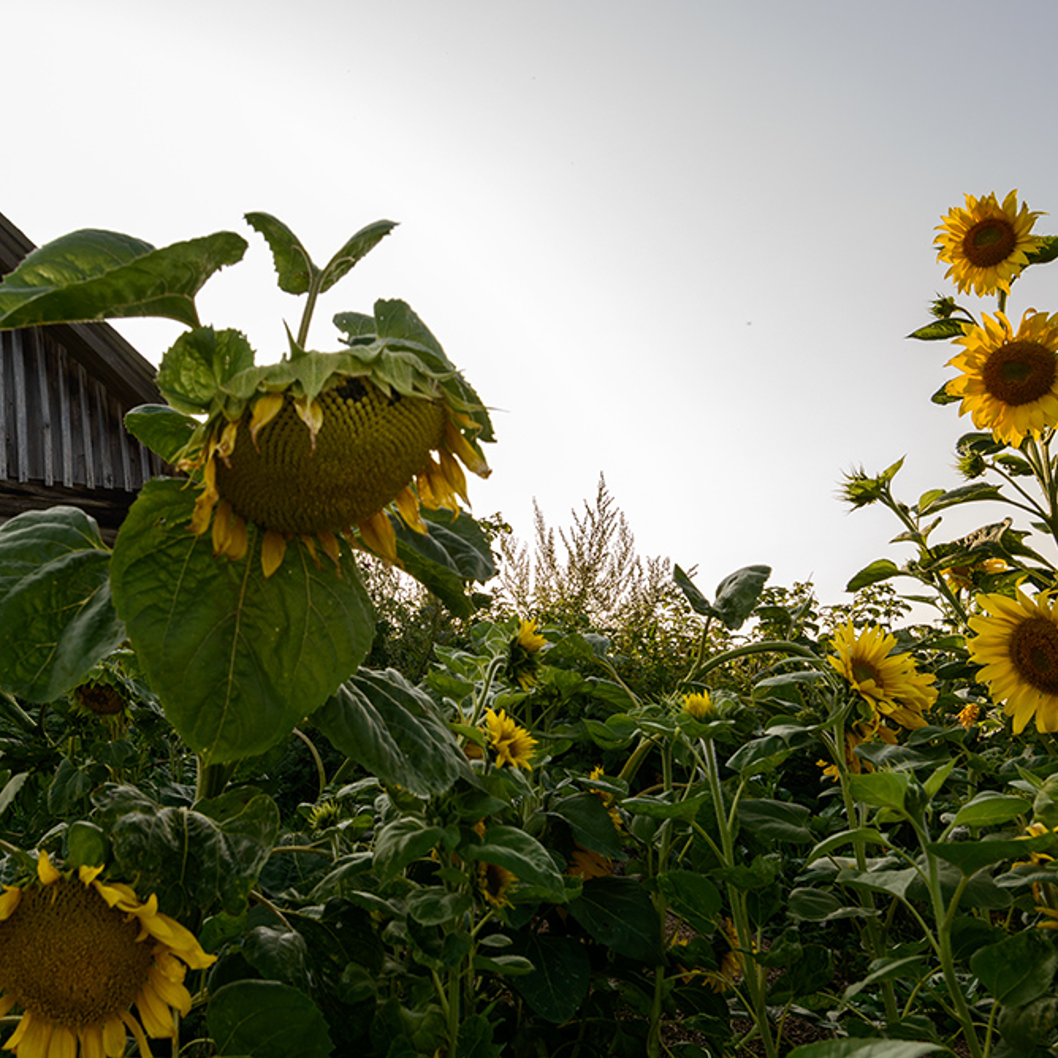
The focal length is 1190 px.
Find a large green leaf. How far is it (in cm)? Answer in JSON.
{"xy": [233, 627], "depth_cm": 107.1}
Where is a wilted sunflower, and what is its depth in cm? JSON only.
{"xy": [330, 468], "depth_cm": 102.6}
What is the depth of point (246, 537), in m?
1.08
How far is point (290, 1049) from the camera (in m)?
1.21
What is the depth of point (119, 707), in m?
1.51
